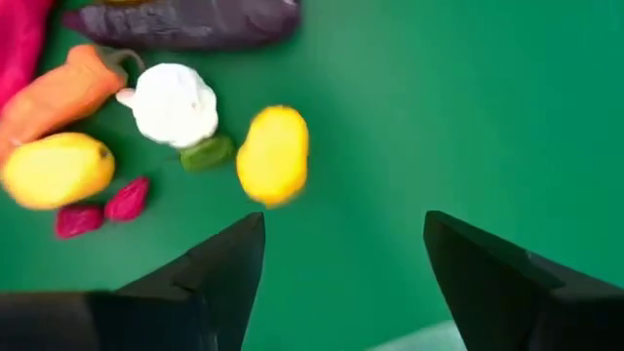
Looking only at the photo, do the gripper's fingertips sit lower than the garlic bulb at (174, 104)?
Yes.

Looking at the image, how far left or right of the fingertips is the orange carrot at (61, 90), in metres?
Left by 0.175 m.

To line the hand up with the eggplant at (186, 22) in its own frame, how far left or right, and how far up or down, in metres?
Left by 0.090 m, then up by 0.077 m.

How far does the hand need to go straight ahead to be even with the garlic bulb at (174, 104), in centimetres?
11.1 cm.

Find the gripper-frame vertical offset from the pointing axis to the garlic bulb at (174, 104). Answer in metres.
Up by 0.028 m.

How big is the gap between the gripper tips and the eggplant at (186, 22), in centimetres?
17.1 cm.

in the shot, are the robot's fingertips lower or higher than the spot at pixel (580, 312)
Higher.

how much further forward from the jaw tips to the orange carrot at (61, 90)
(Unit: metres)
0.116 m.

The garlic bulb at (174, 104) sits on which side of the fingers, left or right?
Left.

